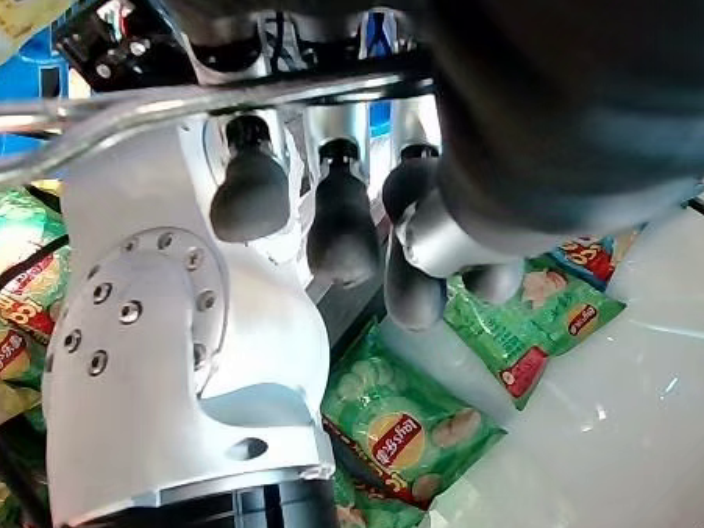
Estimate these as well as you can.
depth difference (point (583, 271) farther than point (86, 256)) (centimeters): 38.2
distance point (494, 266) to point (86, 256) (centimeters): 13.4
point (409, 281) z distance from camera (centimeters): 12.8
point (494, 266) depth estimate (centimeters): 12.4
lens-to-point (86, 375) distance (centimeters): 14.0
